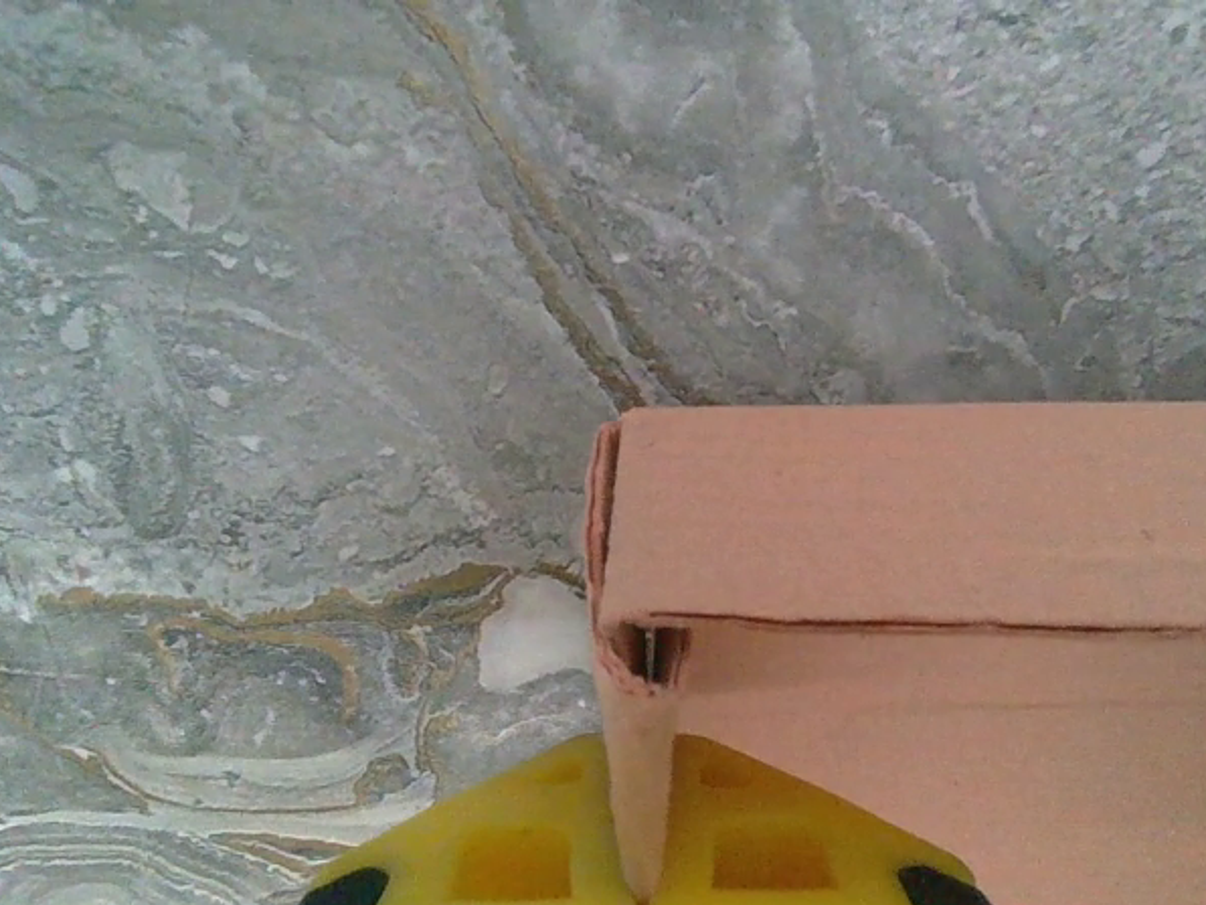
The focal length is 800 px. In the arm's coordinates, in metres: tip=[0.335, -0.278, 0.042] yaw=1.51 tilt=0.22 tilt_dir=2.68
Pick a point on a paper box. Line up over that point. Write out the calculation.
Paper box: pixel (941, 610)
Where the gripper would land: (623, 684)
Gap right in the picture ≈ 0.021 m
Gap up in the picture ≈ 0.031 m
Picture right, in the arm's axes = (cos(yaw), sin(yaw)) = (cos(1.51), sin(1.51)) = (0.061, 0.998)
Picture up, in the arm's axes = (-sin(yaw), cos(yaw)) = (-0.998, 0.061)
Move = gap right * picture right + gap up * picture up = 0.021 * (0.061, 0.998) + 0.031 * (-0.998, 0.061) = (-0.030, 0.023) m
Goal = tip + move = (0.335, -0.278) + (-0.030, 0.023) = (0.305, -0.255) m
Distance to move = sqrt((-0.030)^2 + 0.023^2) = 0.038 m
Lined up before moving (within 0.02 m)? 0.038 >= 0.02, so no
